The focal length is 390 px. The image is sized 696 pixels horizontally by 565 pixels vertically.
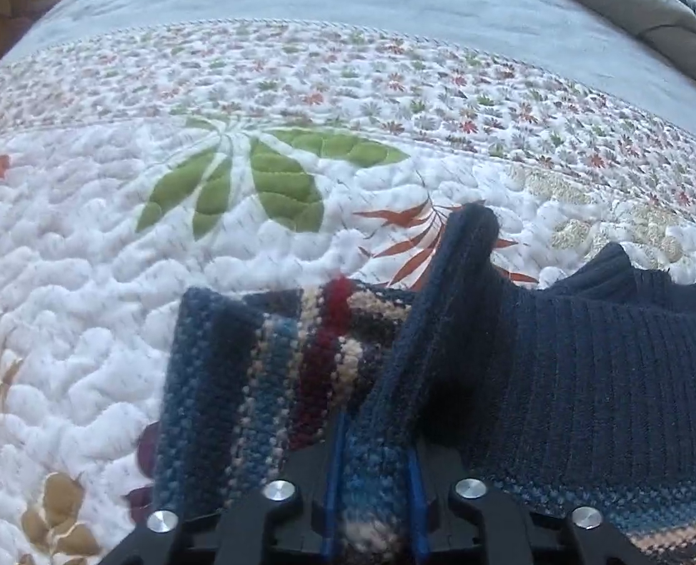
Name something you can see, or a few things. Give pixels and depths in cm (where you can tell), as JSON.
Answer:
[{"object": "flowered quilt", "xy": [120, 268], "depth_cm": 15.1}, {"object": "rumpled grey duvet", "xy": [683, 6]}, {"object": "striped knit sweater", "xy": [620, 381], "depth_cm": 11.8}]

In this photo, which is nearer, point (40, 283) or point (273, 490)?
point (273, 490)

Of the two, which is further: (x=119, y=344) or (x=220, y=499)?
(x=119, y=344)

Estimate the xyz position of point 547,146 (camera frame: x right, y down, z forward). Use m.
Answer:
(0.134, -0.096, 0.226)

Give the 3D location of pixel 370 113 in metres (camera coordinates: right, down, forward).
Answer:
(0.013, -0.105, 0.222)

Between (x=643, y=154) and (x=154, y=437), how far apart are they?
1.250 ft

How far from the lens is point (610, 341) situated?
12.7 cm

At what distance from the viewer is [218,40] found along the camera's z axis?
10.49 inches

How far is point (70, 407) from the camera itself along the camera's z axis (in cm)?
12.0

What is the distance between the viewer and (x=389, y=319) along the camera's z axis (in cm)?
13.5

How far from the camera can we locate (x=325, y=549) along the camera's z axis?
0.060 m

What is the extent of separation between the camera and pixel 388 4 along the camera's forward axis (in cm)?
33.5

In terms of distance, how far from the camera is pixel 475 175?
0.202 meters

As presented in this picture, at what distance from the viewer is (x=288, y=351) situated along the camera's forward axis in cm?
12.1

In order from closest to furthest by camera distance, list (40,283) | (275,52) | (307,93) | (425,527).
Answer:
(425,527)
(40,283)
(307,93)
(275,52)

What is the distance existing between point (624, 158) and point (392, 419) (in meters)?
0.282

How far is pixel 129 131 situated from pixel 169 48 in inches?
4.93

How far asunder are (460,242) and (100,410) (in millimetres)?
150
